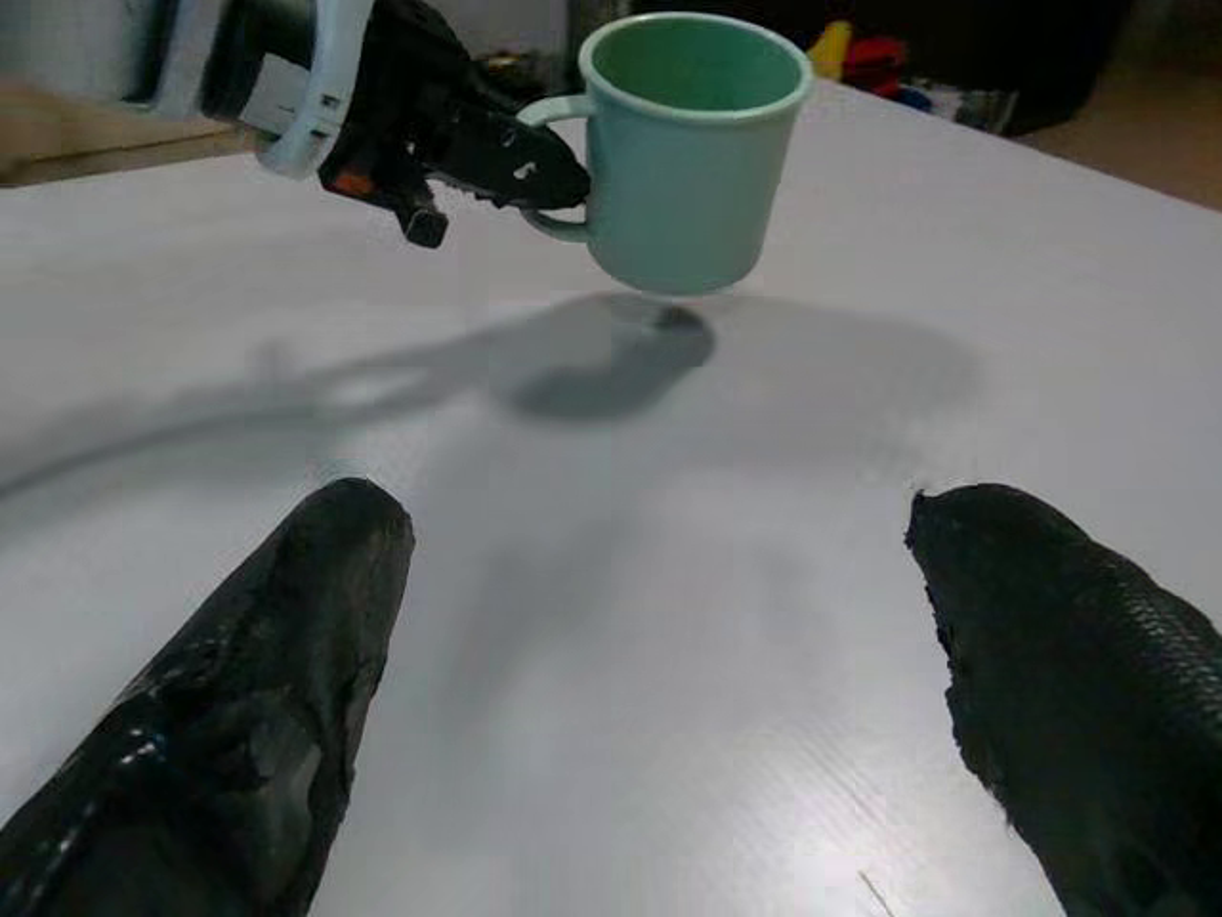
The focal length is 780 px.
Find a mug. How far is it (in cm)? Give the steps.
Location: (684, 157)
Edge pixels: (528, 105), (778, 182)
Size in pixels = sqrt((778 - 528)^2 + (182 - 105)^2) = 262 px
True size: about 9.3 cm
Distance = focal length * true size / size in pixels = 780 * 9.3 / 262 = 27.7 cm
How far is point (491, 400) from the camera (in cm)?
30.1
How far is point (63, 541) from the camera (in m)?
0.245
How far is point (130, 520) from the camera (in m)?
0.253
